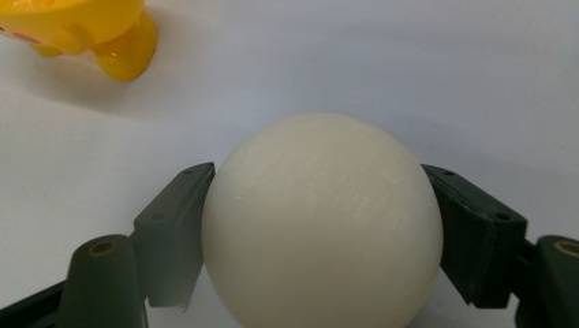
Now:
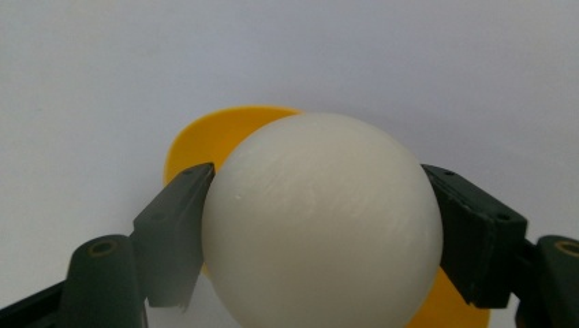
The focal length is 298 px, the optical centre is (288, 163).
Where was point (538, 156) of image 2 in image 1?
out of view
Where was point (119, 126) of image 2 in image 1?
out of view
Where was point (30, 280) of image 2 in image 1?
out of view
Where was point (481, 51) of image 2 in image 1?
out of view
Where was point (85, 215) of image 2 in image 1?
out of view
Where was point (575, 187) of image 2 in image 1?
out of view
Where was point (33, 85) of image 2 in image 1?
out of view
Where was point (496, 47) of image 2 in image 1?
out of view
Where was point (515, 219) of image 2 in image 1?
on the gripper
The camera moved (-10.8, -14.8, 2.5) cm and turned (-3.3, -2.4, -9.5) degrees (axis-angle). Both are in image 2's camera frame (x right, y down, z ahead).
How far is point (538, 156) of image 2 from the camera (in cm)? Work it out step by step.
In image 1: out of view, so can't triangulate
Estimated depth ≈ 15.5 cm
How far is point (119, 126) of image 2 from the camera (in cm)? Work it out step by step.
In image 1: out of view, so can't triangulate
Estimated depth ≈ 19.2 cm
